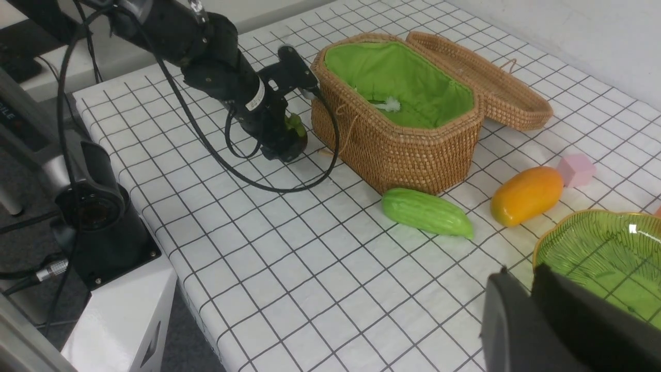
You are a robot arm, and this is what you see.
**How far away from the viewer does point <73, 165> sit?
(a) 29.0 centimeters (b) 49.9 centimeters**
b

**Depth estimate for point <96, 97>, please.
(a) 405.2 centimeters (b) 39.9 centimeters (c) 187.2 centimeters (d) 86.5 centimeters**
d

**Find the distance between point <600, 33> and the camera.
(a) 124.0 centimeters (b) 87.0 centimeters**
b

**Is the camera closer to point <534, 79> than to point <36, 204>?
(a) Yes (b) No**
a

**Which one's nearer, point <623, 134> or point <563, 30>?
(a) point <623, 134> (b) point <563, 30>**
a

